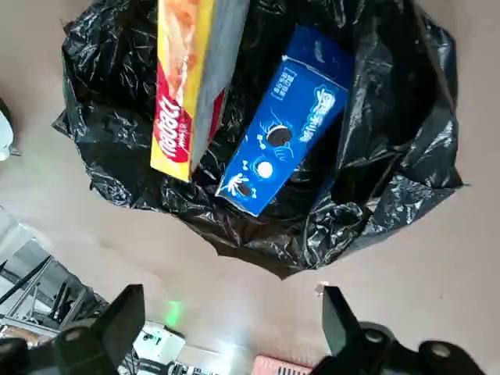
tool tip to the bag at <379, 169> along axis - 6.9 centimetres
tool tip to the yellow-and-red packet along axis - 1.3 centimetres
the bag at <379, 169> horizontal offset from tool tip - Right: 9.8 centimetres
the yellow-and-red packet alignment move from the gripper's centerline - Left: 1.8 centimetres and up: 13.1 centimetres
